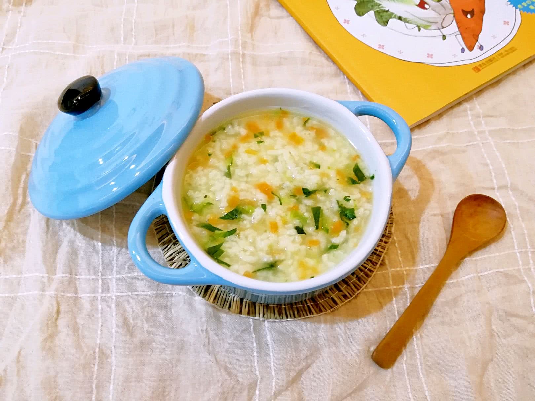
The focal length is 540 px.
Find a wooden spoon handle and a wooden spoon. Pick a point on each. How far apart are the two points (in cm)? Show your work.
Wooden spoon handle: at (414, 313), depth ≈ 32.6 cm
Wooden spoon: at (461, 243), depth ≈ 35.4 cm
Difference across the image ≈ 5.6 cm
Depth difference = 35.4 - 32.6 = 2.8 cm
Straight-line distance = √(difference across the image² + depth difference²) = √(5.6² + 2.8²) = 6.3 cm
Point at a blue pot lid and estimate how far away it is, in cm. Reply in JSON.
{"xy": [113, 136], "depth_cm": 31.3}
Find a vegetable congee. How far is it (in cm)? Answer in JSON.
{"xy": [276, 195], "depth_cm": 33.3}
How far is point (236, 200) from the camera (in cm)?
32.9
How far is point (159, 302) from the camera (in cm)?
33.6
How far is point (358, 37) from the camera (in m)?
0.443
